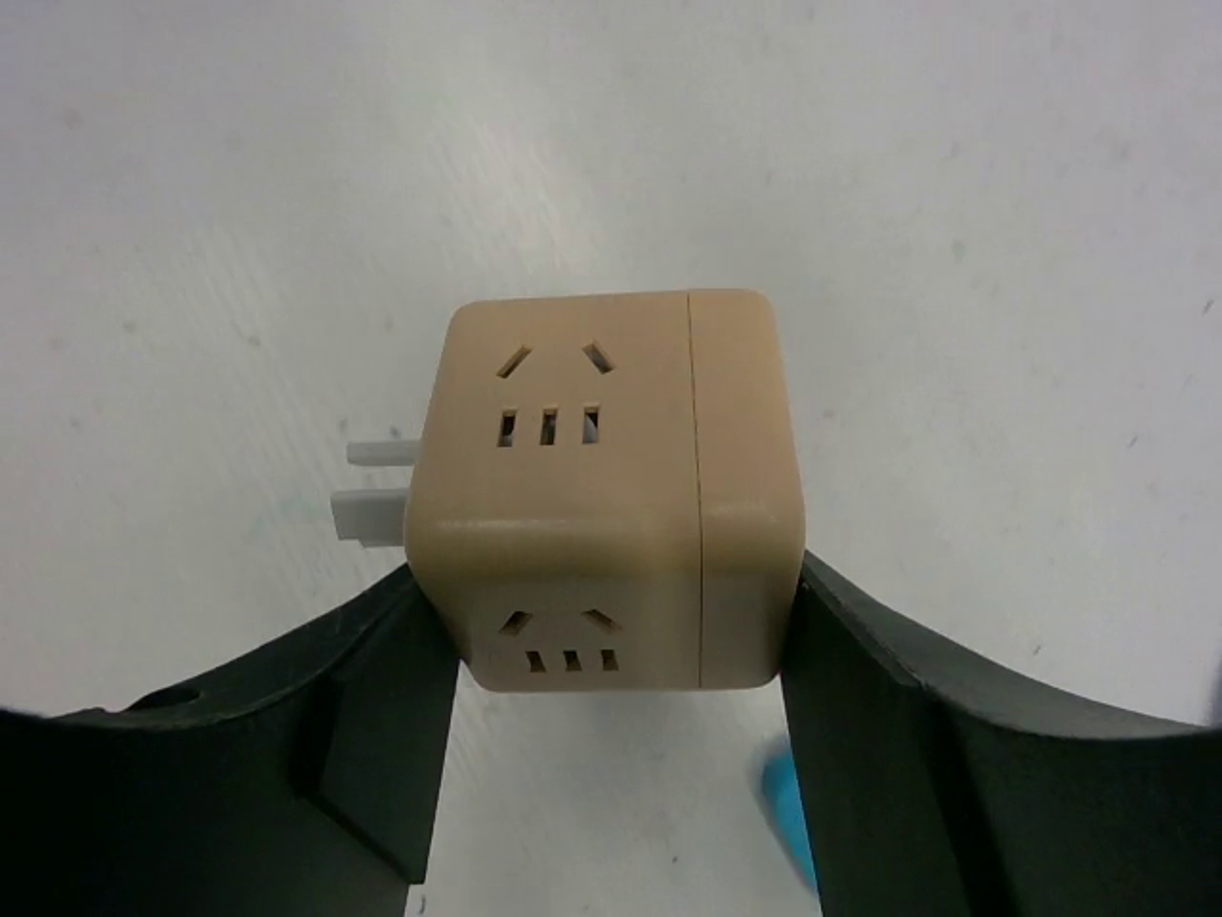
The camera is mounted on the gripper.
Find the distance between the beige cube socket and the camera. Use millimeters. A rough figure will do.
The camera is 99 millimetres from the beige cube socket.

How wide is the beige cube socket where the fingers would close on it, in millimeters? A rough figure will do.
54 millimetres

